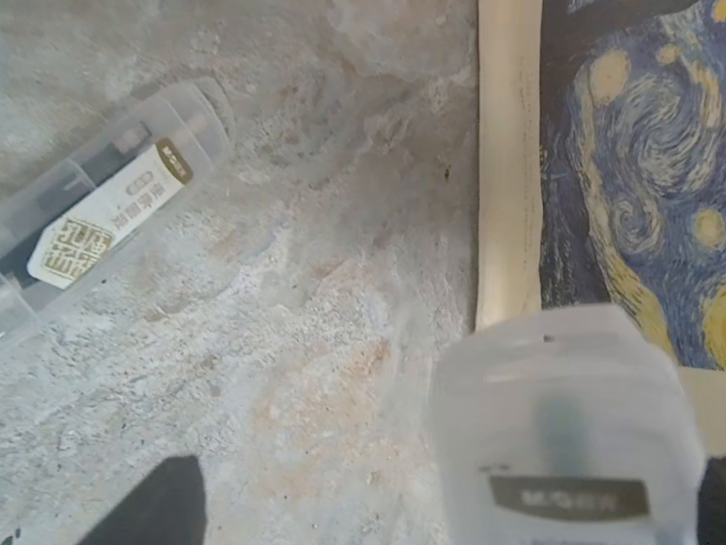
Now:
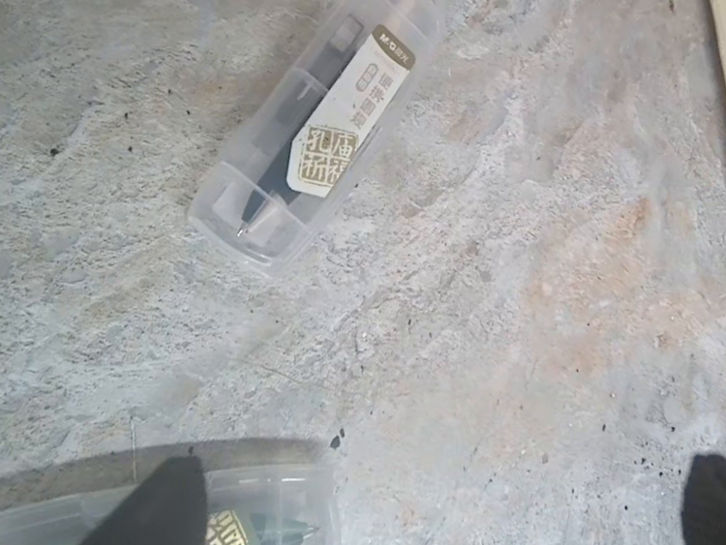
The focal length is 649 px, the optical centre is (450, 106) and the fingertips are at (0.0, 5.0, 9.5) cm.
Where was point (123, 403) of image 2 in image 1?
out of view
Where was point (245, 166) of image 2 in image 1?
out of view
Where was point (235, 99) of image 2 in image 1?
out of view
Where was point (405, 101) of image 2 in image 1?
[175, 210]
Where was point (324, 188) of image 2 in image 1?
[66, 280]
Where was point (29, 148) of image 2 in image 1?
out of view
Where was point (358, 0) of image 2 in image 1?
[152, 110]
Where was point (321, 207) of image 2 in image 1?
[58, 298]
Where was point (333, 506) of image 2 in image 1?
out of view
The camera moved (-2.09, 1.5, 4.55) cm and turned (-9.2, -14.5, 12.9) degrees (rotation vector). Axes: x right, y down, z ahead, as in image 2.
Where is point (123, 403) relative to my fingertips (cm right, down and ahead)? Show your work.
Same point in image 1: out of view, so can't triangulate
Depth ≈ 21.6 cm
Right of the camera ≈ -10.8 cm
Down from the camera ≈ 9.2 cm
From the fingertips = (right, down, depth) − fingertips = (-10.8, 9.2, 21.6) − (0.0, 5.0, 9.5) = (-10.8, 4.2, 12.1) cm
If I closed now, would that point be between the fingertips? no
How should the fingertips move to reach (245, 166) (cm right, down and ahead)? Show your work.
Same point in image 1: out of view, so can't triangulate
Depth ≈ 23.2 cm
Right of the camera = (x − centre x) × depth / focal length = (245 − 450) × 23.2 / 649 = -7.3 cm
Down from the camera = (y − centre y) × depth / focal length = (166 − 106) × 23.2 / 649 = 2.1 cm
From the fingertips = (right, down, depth) − fingertips = (-7.3, 2.1, 23.2) − (0.0, 5.0, 9.5) = (-7.3, -2.9, 13.7) cm
If I closed now, would that point be between the fingertips? no
